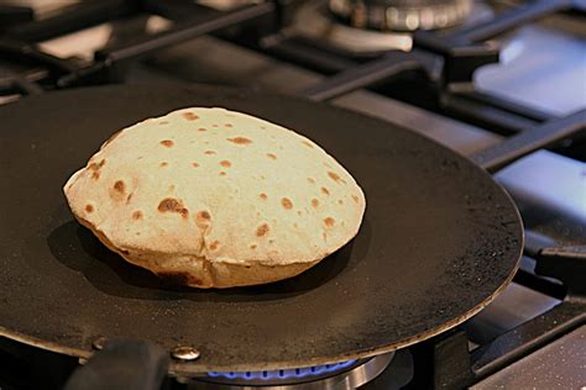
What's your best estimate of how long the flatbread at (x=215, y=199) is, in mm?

155 mm

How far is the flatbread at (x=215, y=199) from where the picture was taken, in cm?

85.7 cm

